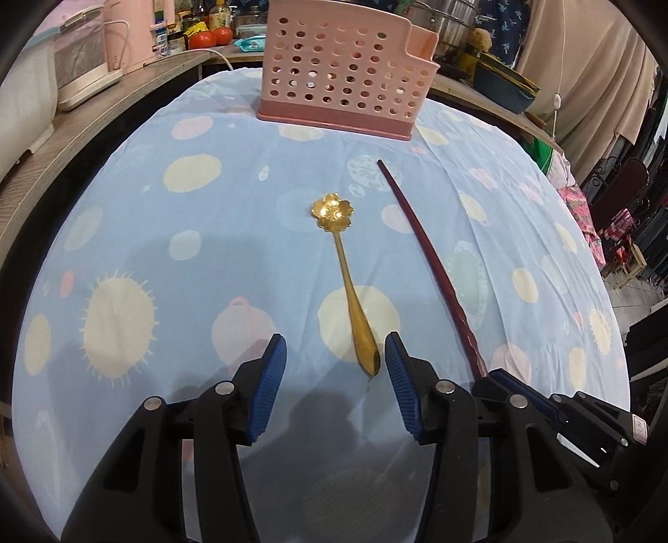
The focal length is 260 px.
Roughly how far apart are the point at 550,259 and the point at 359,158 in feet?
0.76

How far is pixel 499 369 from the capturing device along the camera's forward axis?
0.409ft

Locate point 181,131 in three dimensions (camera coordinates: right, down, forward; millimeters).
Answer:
(-164, -150, 210)

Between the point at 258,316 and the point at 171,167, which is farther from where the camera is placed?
the point at 171,167

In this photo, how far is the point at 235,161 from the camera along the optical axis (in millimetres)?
194

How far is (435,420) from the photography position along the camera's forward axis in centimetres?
6.3

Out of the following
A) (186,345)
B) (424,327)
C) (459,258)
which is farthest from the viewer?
(459,258)

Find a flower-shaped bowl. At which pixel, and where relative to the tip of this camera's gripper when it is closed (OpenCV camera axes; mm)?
(344, 267), offset (6, -37, 27)

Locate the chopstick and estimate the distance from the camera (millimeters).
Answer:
(425, 250), 175 millimeters

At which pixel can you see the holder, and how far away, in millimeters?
[342, 84], 211 millimeters

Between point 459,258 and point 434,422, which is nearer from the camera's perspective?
point 434,422

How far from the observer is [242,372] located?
0.09 m

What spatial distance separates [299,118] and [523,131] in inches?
33.09

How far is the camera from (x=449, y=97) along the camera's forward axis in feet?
1.68

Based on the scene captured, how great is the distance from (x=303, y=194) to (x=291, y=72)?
0.15m

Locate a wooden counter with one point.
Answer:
[84, 121]

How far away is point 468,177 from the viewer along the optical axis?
0.819ft

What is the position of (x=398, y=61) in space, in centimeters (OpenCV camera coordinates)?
(6.3, -21.0, 18.8)

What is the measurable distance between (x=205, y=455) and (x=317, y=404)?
0.238 feet

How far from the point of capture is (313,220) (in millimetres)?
173

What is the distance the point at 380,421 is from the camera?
111mm
